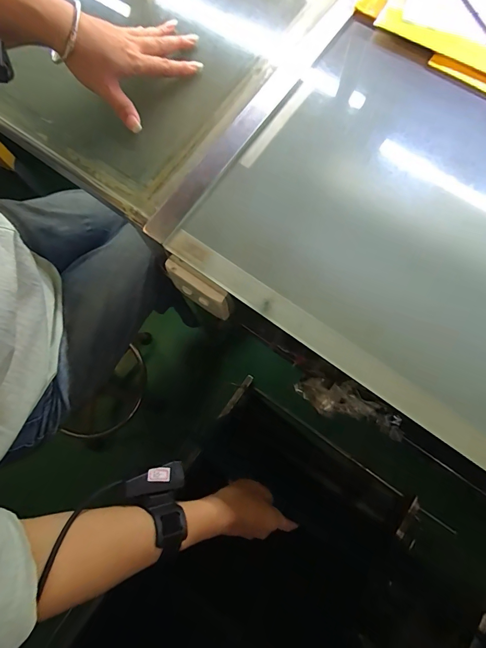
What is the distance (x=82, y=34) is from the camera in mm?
355

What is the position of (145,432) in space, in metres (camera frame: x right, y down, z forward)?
(-0.293, 0.326, 1.061)

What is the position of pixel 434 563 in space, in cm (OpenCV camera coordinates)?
(52.0, 65.0, 95.6)

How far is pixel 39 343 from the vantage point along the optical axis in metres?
0.40

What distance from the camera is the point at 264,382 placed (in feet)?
3.50

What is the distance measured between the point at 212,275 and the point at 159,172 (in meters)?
0.15

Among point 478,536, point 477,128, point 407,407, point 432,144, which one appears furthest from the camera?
point 478,536

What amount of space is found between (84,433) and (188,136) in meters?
0.87

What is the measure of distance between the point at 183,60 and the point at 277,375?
0.81 meters

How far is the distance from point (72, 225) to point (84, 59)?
0.27m

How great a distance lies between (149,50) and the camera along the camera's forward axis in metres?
0.41

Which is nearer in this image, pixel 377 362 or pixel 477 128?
pixel 377 362

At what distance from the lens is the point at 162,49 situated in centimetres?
41.7

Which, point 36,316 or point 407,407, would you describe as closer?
point 407,407

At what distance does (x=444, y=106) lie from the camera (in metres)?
0.46

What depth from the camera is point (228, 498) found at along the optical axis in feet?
1.43

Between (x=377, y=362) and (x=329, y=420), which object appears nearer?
(x=377, y=362)

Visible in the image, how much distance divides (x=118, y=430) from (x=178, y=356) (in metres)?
0.28

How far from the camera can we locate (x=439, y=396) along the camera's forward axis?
35.5 centimetres

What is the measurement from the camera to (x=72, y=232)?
57.8 cm

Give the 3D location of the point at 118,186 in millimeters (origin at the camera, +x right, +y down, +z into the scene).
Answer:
(-146, -162, 413)

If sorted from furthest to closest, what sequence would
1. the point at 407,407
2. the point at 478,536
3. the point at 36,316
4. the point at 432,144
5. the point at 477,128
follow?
the point at 478,536
the point at 432,144
the point at 477,128
the point at 36,316
the point at 407,407

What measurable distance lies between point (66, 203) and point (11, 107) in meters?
0.16
